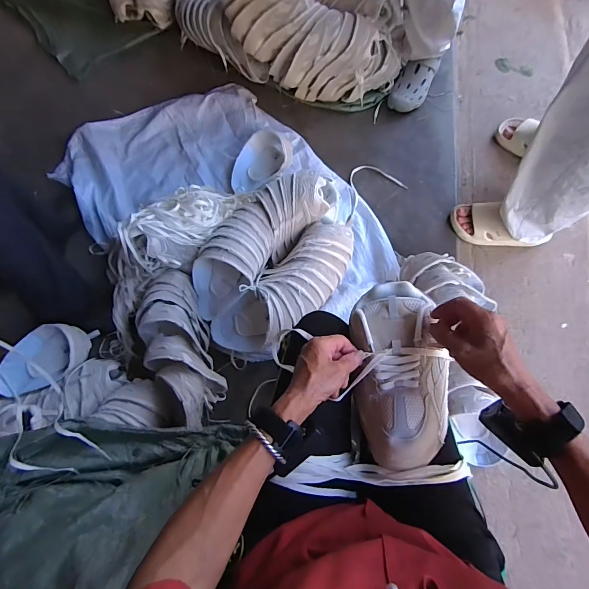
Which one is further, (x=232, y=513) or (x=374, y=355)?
(x=374, y=355)

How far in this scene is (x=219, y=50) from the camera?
4.159 feet

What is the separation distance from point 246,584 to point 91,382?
0.737 m

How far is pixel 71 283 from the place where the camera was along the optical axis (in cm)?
95.2

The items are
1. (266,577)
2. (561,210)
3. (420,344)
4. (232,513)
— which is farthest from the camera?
(561,210)

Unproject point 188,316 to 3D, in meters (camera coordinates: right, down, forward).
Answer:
(-0.285, 0.061, 0.931)

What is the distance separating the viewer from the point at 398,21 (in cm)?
109.4

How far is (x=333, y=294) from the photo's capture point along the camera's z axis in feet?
3.249

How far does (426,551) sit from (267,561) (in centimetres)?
17.1

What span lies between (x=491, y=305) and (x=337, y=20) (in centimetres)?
90.4

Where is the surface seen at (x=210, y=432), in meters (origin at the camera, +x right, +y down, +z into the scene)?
(-0.214, 0.350, 0.857)

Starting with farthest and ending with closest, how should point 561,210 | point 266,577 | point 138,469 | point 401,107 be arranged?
point 401,107 → point 561,210 → point 138,469 → point 266,577

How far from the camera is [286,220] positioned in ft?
2.978

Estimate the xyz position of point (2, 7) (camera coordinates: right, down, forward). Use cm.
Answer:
(-151.8, -148.3, 188.9)

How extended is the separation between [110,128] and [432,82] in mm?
1200

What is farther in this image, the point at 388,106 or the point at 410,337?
the point at 388,106

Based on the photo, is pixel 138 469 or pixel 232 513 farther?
pixel 138 469

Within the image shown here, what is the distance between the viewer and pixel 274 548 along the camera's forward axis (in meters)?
0.377

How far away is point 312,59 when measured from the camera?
108.1 cm

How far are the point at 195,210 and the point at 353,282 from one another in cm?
48.2

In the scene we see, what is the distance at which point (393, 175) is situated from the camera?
115.4 centimetres

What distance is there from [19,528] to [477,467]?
984 millimetres

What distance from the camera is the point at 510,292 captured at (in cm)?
101.2
